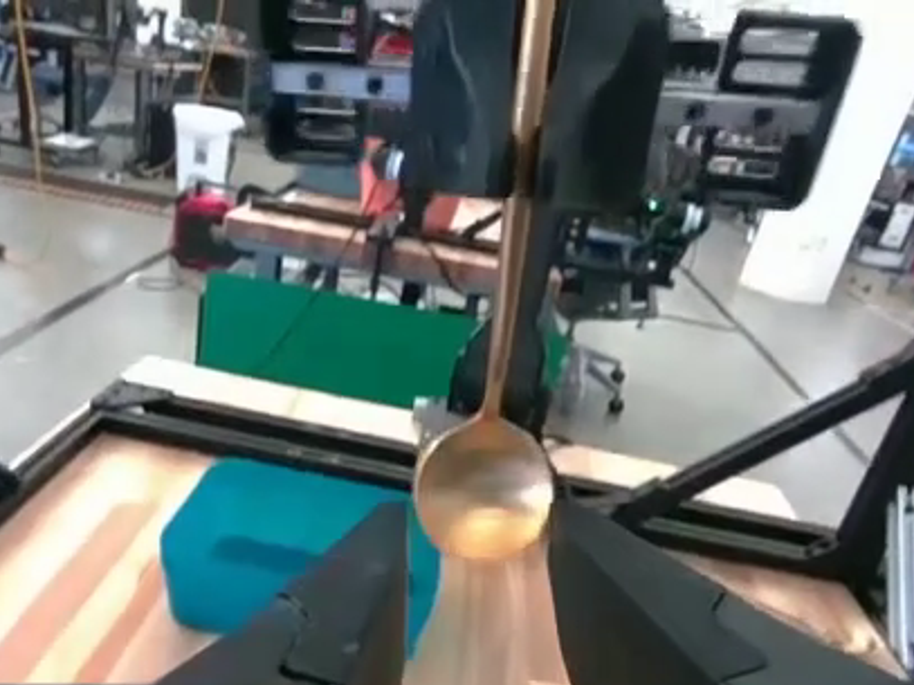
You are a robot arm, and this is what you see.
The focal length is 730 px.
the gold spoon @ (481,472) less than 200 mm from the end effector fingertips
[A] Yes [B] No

[A]

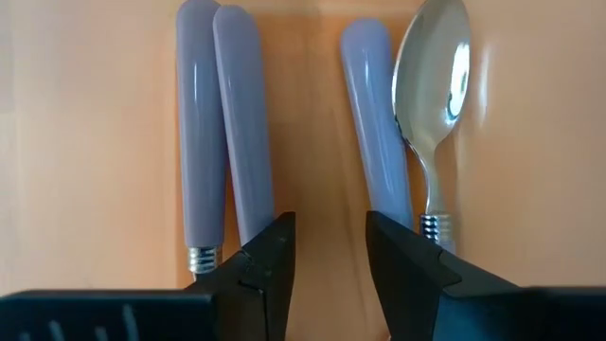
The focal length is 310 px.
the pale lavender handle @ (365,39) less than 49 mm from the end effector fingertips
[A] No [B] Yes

[A]

